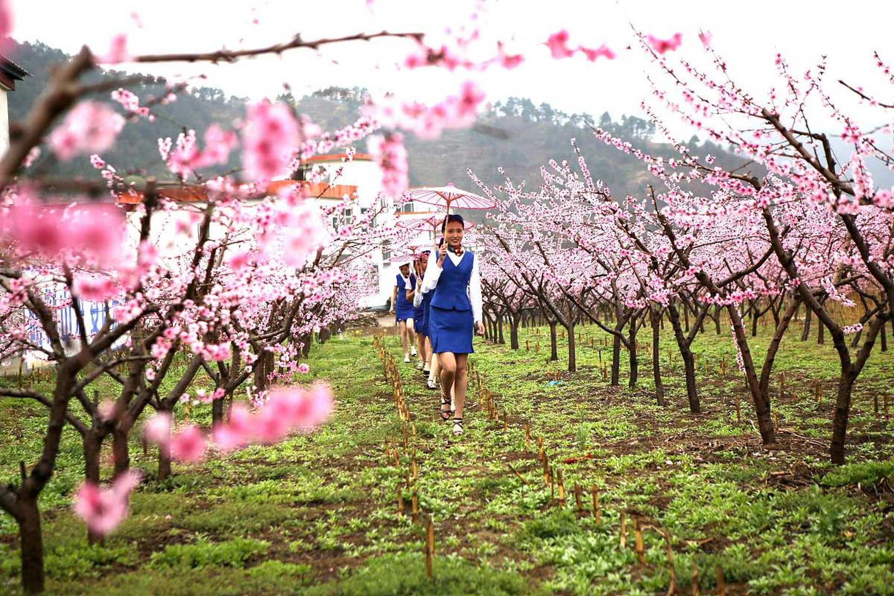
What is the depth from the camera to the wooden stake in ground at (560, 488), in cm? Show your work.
Edges: (558, 467), (562, 505)
Physical size parallel to the image plane ≈ 24.4 cm
Apparent size = √((562 - 558)² + (505 - 467)²) = 38 px
Focal length ≈ 690 px
Depth = focal length · physical size / apparent size = 690 · 24.4 / 38 = 443.1 cm
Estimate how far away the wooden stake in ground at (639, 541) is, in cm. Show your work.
Edges: (638, 518), (640, 564)
Physical size parallel to the image plane ≈ 23.9 cm
Apparent size = √((640 - 638)² + (564 - 518)²) = 46 px
Depth = focal length · physical size / apparent size = 690 · 23.9 / 46 = 358.5 cm
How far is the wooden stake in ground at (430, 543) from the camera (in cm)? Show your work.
Edges: (430, 515), (428, 579)
Physical size parallel to the image plane ≈ 31.5 cm
Apparent size = √((430 - 428)² + (579 - 515)²) = 64 px
Depth = focal length · physical size / apparent size = 690 · 31.5 / 64 = 339.6 cm
